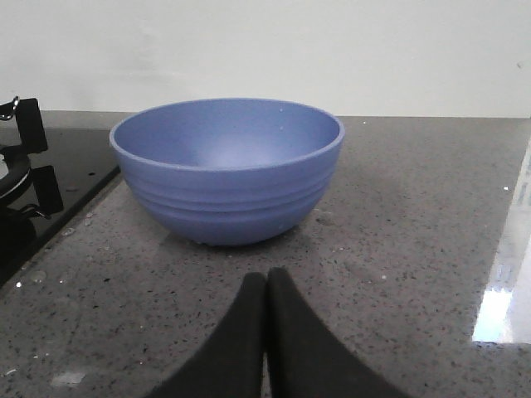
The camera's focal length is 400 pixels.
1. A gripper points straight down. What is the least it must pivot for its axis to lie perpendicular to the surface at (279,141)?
73 degrees
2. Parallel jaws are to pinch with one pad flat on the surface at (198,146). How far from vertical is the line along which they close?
71 degrees
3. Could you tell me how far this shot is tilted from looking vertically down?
63 degrees
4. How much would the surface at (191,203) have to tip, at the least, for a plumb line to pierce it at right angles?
76 degrees
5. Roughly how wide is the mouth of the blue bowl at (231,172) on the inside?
14.6 cm
